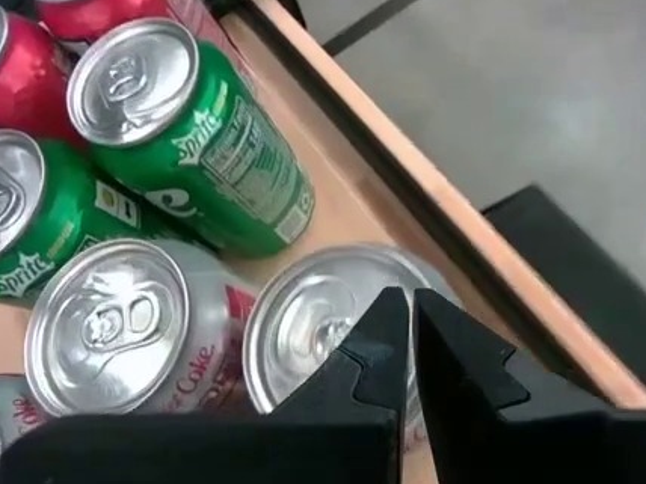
From this vantage point, how far off is the spot at pixel (376, 171)?
=> Maybe 44.4 cm.
From the spot at pixel (234, 134), how far is the spot at pixel (49, 168)?
=> About 6.4 cm.
What's the distance to the spot at pixel (249, 275) from the camera position?
=> It's about 27.0 cm away.
I need the actual distance from the spot at pixel (249, 275) to the spot at pixel (162, 110), not the on-screen one.
=> The distance is about 11.8 cm.
If I drew a straight line from the spot at pixel (643, 403) to the spot at pixel (376, 171), how long would it be?
=> roughly 27.7 cm
I'm trying to tell which is farther from the camera, the spot at pixel (234, 134) or the spot at pixel (643, 403).
=> The spot at pixel (643, 403) sits farther back.
distance from camera to the spot at pixel (162, 110)?
=> It's about 17.1 cm away.
